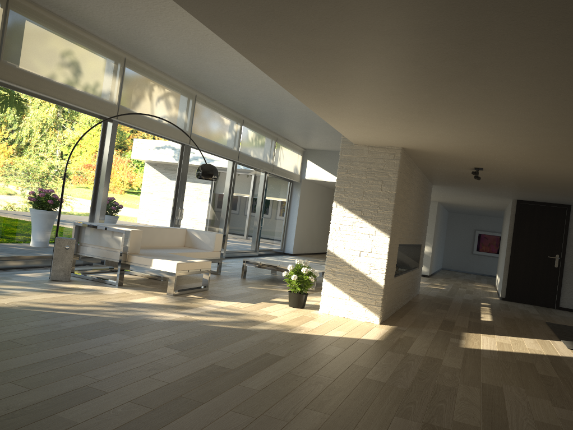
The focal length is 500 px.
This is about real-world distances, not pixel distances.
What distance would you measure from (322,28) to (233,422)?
1.96 metres

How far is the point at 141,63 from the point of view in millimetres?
7299

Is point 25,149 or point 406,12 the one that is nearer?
point 406,12

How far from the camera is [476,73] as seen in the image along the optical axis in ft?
9.10

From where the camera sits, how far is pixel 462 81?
2.94 metres

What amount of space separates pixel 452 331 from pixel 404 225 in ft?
4.68

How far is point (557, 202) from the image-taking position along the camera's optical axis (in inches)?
359

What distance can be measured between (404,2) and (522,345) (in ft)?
14.8

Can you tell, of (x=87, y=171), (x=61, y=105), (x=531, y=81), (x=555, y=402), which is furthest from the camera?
(x=87, y=171)

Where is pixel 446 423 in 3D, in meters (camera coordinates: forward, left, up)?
(2.77, -0.89, -1.16)

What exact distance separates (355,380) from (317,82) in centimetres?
202

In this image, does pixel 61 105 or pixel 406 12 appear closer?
pixel 406 12

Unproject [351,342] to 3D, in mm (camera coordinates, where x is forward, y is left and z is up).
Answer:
(4403, -577, -1128)

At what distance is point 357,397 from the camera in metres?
3.00

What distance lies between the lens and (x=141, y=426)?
2246 millimetres

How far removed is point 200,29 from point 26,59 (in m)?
1.97

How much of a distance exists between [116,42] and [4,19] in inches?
60.1

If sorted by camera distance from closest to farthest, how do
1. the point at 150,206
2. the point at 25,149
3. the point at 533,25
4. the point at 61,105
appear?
the point at 533,25 < the point at 25,149 < the point at 61,105 < the point at 150,206

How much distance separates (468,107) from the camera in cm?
349

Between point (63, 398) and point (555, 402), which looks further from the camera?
point (555, 402)

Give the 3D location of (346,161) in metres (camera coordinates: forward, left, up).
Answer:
(5.66, -0.68, 0.61)

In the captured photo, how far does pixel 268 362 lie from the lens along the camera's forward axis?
11.4 feet

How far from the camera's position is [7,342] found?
3.17m
